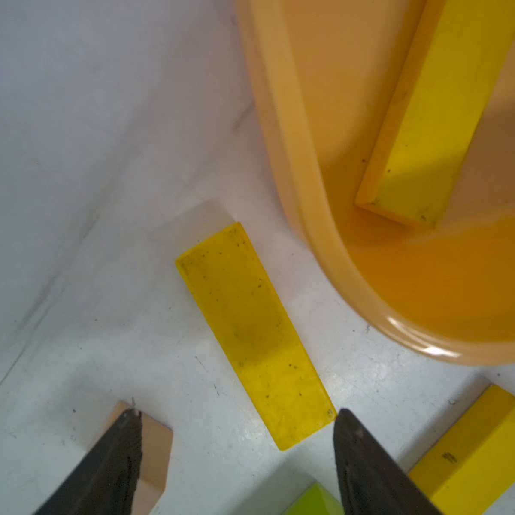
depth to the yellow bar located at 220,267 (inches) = 4.4
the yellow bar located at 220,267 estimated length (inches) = 3.6
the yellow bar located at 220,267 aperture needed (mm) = 29
